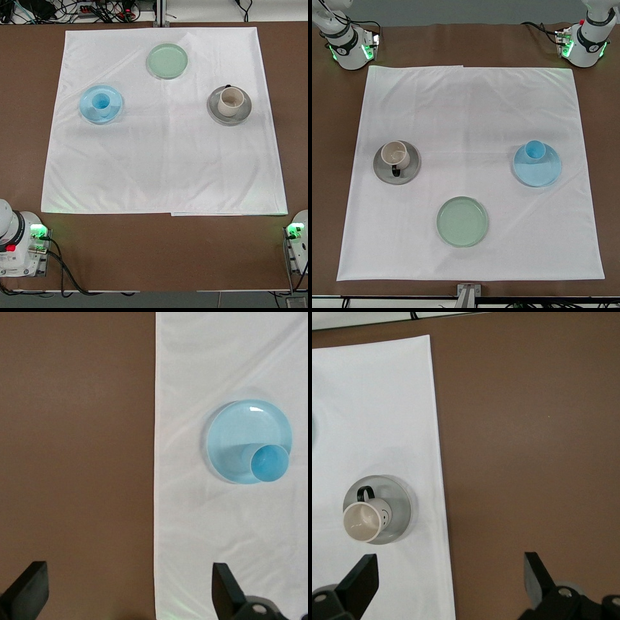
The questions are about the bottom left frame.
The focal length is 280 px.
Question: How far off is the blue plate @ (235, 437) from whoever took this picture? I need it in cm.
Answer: 62

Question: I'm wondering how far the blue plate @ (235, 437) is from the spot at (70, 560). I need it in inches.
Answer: 19

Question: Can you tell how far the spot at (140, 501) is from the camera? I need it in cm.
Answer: 65

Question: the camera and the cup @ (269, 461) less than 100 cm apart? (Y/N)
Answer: Y

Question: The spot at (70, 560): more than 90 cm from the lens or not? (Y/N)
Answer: N

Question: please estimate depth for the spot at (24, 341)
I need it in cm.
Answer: 58

